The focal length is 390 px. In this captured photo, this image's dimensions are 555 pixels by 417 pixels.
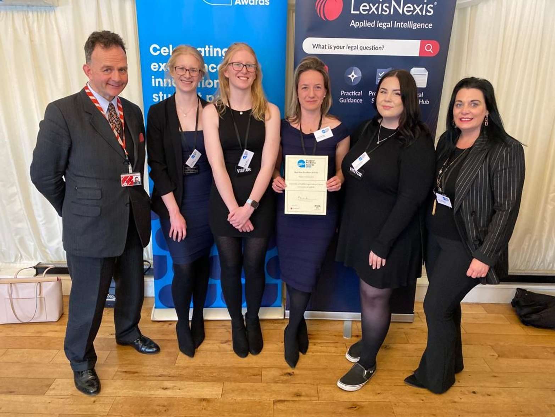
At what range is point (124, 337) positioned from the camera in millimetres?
2588

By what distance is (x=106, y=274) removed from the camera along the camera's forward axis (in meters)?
2.17

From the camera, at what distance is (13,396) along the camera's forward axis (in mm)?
2184

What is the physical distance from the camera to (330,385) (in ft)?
7.52

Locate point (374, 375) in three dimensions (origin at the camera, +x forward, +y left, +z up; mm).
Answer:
(2391, -601, -1035)

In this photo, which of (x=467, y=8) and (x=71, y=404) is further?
(x=467, y=8)

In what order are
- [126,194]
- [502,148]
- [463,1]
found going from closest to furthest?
[502,148] → [126,194] → [463,1]

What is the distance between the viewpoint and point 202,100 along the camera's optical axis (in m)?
2.36

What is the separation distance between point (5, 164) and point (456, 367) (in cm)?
355

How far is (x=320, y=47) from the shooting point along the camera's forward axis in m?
2.41

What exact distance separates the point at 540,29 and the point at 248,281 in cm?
266

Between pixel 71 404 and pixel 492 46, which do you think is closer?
pixel 71 404

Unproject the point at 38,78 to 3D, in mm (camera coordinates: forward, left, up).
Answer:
(2828, 1750, 956)

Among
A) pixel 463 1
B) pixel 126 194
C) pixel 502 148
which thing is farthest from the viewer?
pixel 463 1

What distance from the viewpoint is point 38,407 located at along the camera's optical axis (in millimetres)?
2112

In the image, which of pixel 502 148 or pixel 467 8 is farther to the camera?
pixel 467 8

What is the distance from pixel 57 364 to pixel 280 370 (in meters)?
1.42

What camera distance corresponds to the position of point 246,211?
2178 millimetres

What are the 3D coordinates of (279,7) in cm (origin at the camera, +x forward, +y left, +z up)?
(241, -1, 125)

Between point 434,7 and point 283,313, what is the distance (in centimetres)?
231

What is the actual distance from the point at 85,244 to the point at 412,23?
2.29m

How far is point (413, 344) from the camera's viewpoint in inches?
106

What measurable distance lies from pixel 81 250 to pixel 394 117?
5.84 ft
